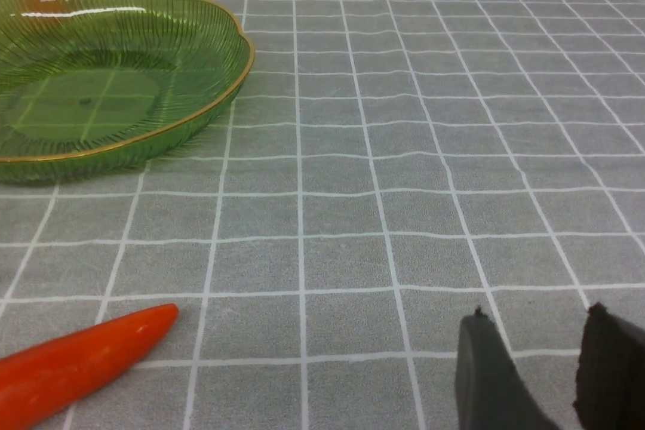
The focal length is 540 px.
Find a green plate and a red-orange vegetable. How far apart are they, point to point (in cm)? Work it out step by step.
Green plate: at (80, 82), depth ~ 41.3 cm
Red-orange vegetable: at (9, 395), depth ~ 19.9 cm
Difference in the image plane ~ 18.4 cm
Depth difference = 41.3 - 19.9 = 21.4 cm
Straight-line distance = sqrt(difference in the image plane**2 + depth difference**2) = sqrt(18.4**2 + 21.4**2) = 28.2 cm
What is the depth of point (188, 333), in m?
0.253
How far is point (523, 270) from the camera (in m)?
0.288
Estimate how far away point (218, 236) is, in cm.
30.0
